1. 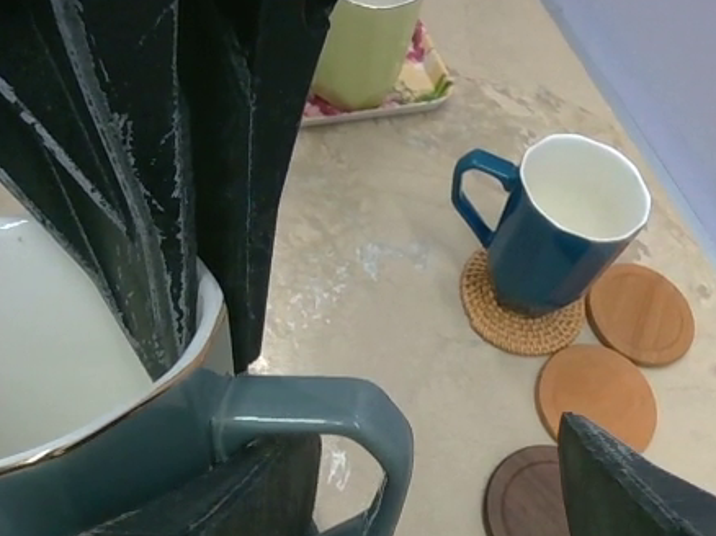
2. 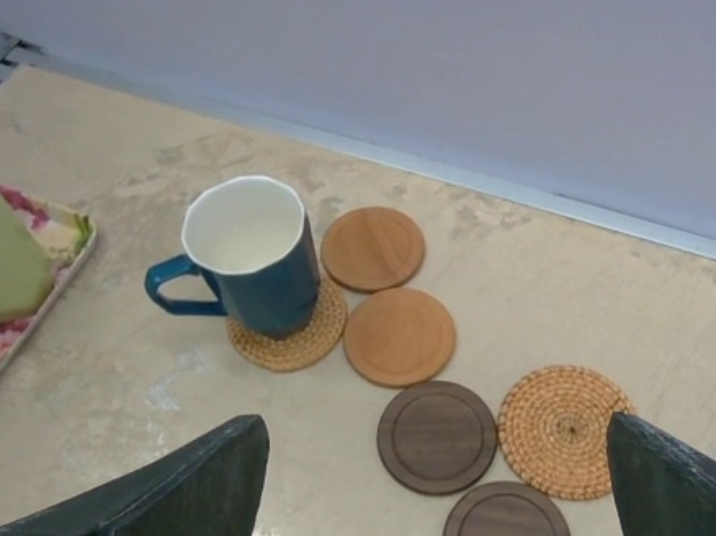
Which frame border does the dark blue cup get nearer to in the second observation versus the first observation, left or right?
left

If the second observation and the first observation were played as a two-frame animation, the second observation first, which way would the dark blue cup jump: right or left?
right

